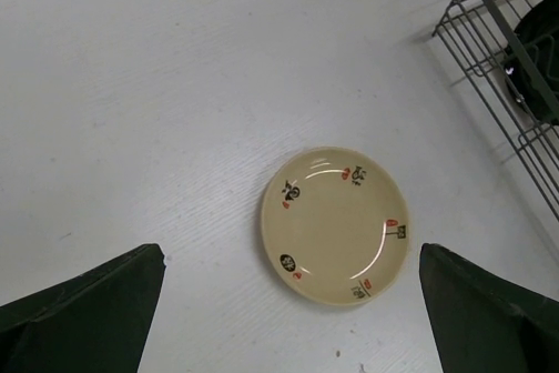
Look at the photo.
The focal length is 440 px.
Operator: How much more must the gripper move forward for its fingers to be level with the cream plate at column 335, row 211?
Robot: 180 millimeters
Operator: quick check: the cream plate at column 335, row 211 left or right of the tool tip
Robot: right
